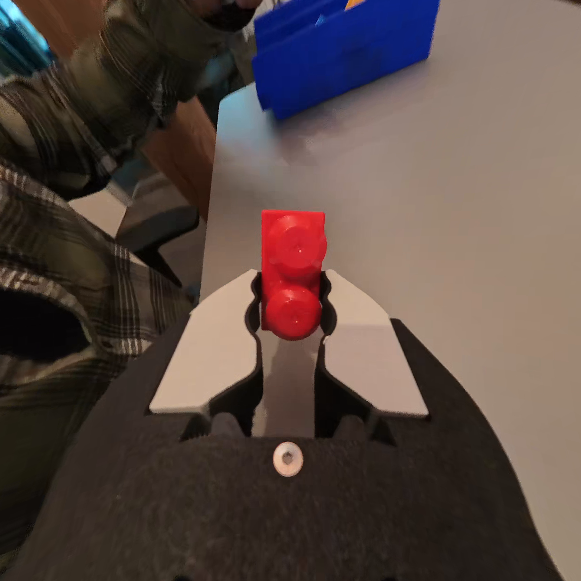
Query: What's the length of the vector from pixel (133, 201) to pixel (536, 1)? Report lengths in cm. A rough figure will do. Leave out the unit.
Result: 258
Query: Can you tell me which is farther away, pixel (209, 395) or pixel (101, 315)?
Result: pixel (101, 315)
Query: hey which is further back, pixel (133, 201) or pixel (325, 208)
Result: pixel (133, 201)
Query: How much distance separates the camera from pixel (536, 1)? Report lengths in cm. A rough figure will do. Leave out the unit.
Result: 37
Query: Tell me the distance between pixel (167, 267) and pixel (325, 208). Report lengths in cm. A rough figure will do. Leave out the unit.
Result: 44
